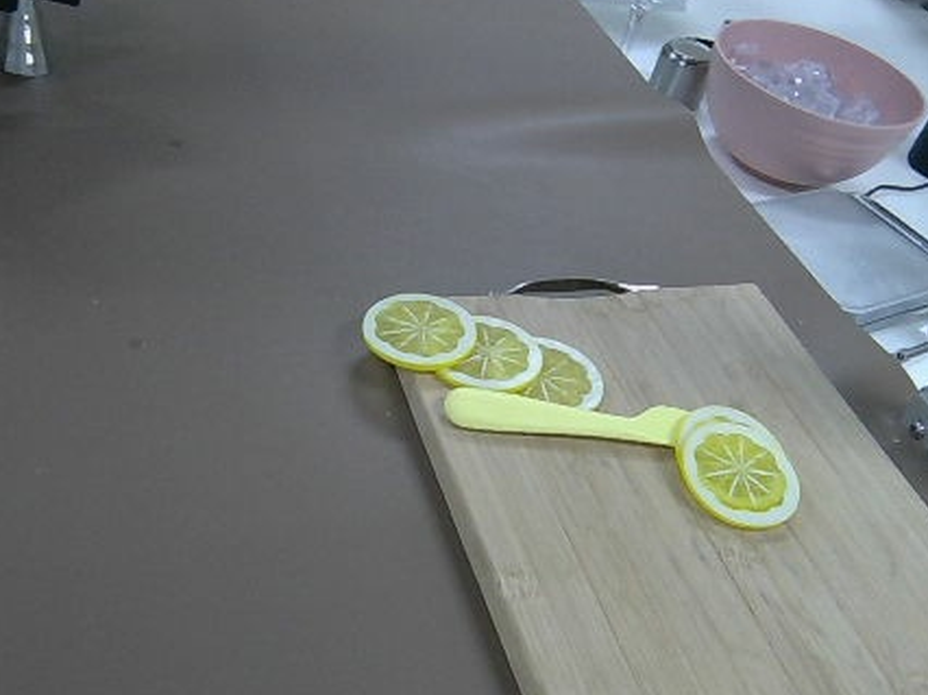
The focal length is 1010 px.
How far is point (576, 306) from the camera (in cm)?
56.2
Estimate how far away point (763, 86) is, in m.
0.944
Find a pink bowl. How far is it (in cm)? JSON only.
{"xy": [783, 140], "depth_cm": 87.6}
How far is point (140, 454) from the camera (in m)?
0.456
